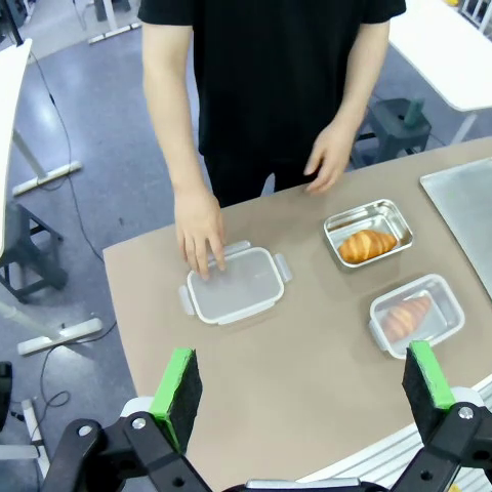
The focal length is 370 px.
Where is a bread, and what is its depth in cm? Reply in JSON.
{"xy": [406, 317], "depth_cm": 77.0}
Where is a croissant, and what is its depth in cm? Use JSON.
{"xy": [365, 245], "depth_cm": 78.6}
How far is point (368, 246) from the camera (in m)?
0.786
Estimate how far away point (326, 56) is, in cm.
67.3
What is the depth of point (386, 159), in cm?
177.5
